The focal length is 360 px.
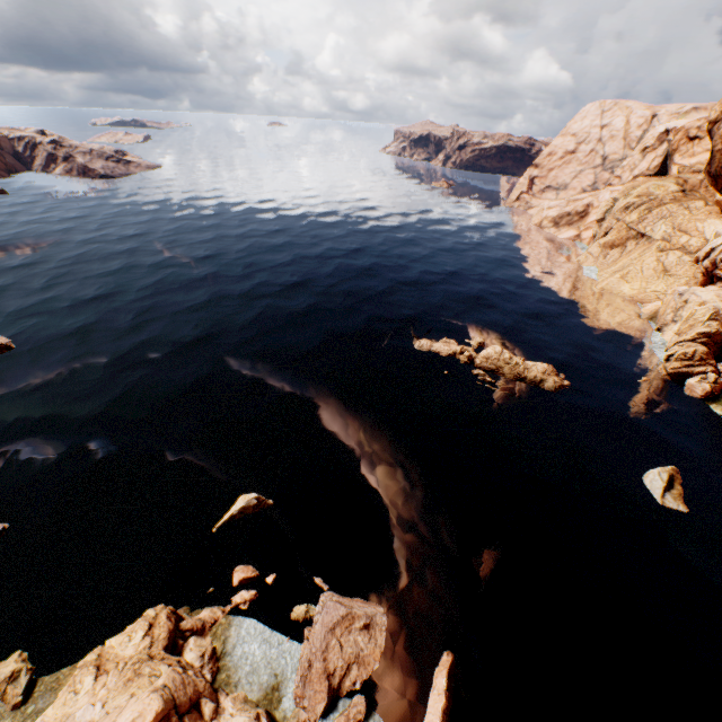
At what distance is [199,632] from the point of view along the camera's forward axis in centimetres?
1994

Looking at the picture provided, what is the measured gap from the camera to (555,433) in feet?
113

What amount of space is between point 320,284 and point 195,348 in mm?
23205

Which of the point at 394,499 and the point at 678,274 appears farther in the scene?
the point at 678,274

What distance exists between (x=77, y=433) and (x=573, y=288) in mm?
71759

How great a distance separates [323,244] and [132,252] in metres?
35.1

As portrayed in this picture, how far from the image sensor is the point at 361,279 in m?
61.2

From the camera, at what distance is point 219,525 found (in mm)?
25500

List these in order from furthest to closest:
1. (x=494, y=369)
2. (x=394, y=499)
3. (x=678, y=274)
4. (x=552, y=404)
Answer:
(x=678, y=274)
(x=494, y=369)
(x=552, y=404)
(x=394, y=499)

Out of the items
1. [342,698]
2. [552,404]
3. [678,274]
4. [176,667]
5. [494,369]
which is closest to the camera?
[176,667]

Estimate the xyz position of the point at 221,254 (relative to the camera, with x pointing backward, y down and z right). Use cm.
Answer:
(-6688, -1975, -2581)

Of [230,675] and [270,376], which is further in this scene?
[270,376]

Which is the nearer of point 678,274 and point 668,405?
point 668,405

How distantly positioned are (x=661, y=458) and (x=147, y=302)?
205ft

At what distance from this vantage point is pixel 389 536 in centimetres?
2555

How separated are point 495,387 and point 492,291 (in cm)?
2582

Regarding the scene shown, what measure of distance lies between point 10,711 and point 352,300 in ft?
157

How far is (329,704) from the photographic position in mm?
18156

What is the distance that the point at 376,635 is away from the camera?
19.5 metres

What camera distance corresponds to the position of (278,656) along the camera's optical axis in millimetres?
19641

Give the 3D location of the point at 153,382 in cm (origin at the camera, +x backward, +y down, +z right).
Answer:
(-3725, 227, -2136)

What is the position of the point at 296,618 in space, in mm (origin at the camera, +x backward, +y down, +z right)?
(-21219, 15152, -3813)

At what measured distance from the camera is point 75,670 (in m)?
18.8
